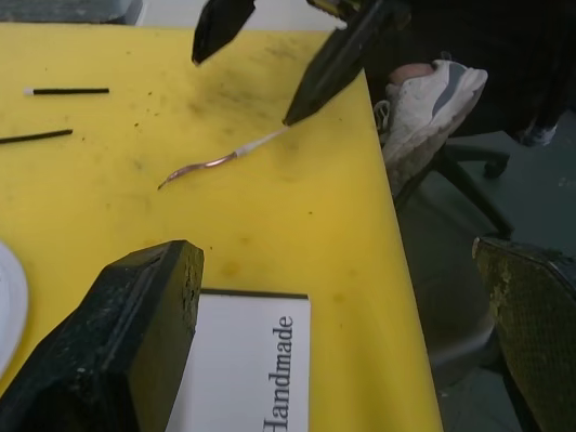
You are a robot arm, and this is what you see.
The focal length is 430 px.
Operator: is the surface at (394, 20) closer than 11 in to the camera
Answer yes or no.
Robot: Yes.
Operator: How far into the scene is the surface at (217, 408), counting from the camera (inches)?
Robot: 5.9 in.
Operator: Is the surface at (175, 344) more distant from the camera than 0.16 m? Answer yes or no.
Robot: No.
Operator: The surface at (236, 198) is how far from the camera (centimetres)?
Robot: 23.1 cm.
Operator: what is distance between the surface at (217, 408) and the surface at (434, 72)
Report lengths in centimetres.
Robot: 77.9 cm.
